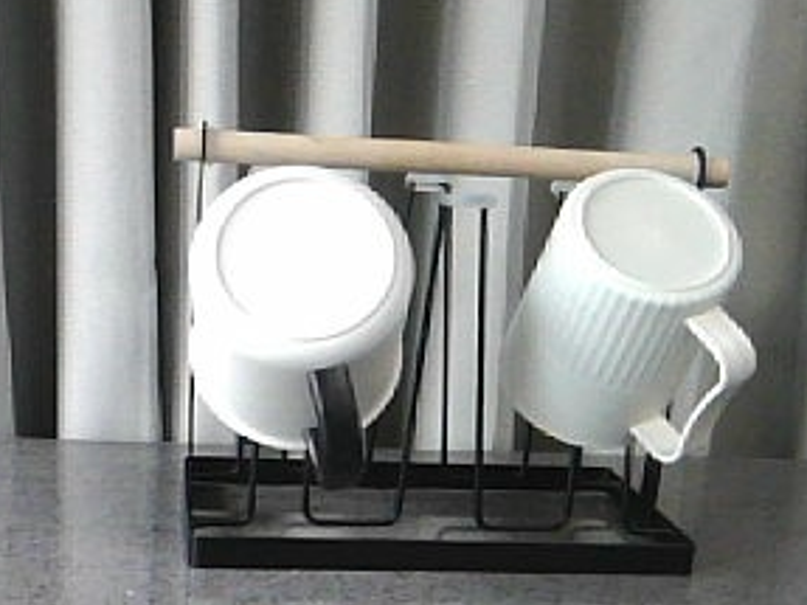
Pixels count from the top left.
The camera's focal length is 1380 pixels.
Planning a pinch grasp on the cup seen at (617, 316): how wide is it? Looks like 9.8 centimetres.
